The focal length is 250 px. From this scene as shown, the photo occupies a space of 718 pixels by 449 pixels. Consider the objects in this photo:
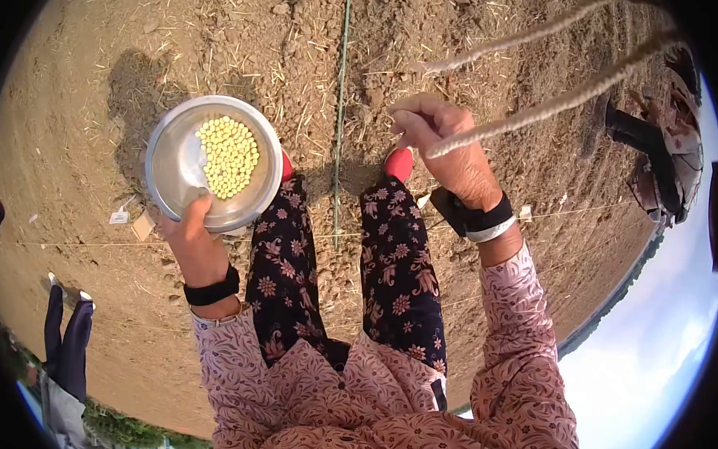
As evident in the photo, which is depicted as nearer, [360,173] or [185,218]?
[185,218]

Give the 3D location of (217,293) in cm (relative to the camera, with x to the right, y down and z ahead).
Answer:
(-16.0, 8.0, 23.7)

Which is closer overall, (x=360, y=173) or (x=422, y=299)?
(x=422, y=299)

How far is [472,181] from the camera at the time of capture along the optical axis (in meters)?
0.217

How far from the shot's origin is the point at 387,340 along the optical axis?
0.443 m

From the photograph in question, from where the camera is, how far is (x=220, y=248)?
0.821 ft

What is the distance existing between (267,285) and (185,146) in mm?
311

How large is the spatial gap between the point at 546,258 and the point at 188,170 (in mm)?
2641

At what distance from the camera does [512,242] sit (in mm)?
229

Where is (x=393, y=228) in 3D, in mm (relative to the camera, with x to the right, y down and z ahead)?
(90, 10, 632)

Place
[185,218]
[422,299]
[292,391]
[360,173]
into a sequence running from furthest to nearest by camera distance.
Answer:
[360,173] > [422,299] > [292,391] > [185,218]

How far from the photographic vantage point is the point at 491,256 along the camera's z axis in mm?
241

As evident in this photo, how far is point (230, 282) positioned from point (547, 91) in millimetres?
1359

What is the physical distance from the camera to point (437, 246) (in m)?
1.263

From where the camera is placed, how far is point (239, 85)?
0.559 meters

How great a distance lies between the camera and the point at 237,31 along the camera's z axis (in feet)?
1.485

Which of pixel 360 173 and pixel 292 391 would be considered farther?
pixel 360 173

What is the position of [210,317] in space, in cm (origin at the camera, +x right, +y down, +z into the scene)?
(-16.1, 10.2, 21.8)

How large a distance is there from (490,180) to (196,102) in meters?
0.289

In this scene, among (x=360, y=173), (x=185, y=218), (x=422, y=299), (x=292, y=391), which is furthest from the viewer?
(x=360, y=173)

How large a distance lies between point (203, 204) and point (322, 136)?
59.4cm

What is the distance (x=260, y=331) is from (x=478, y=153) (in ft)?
1.443

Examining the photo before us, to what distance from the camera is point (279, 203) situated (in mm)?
654
